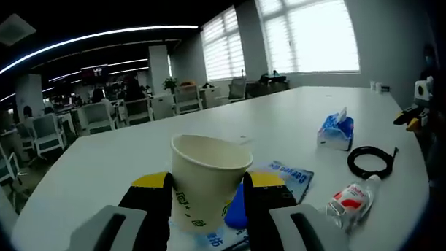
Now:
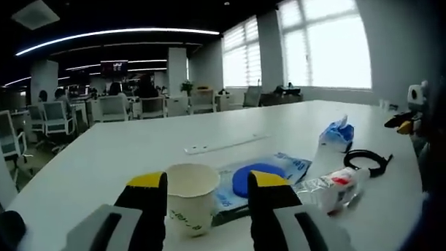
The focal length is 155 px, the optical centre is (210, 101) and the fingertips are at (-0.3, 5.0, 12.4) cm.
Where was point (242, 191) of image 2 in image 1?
[238, 220]
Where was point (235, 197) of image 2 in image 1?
[230, 231]
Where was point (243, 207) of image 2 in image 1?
[240, 243]
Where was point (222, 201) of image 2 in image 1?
[211, 240]
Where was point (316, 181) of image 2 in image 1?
[326, 209]
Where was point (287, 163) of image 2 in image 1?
[286, 175]
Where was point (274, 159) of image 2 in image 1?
[269, 170]
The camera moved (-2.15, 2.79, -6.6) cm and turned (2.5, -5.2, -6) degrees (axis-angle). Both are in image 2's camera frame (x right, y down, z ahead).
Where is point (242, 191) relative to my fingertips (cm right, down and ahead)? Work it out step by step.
Same point in image 1: (238, 220)
Lens distortion: too large to triangulate
Depth by eye: about 22.0 cm
Right of the camera: about 5.2 cm
Down from the camera: about 14.8 cm
Offset = (right, down, depth) - fingertips = (5.2, 14.8, 22.0) - (-0.3, 5.0, 12.4) = (5.5, 9.8, 9.6) cm
Between the fingers? no
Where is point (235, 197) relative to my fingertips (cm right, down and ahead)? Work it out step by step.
Same point in image 1: (230, 231)
Lens distortion: too large to triangulate
Depth by eye: about 21.0 cm
Right of the camera: about 4.0 cm
Down from the camera: about 15.2 cm
Offset = (right, down, depth) - fingertips = (4.0, 15.2, 21.0) - (-0.3, 5.0, 12.4) = (4.3, 10.2, 8.6) cm
Between the fingers? no
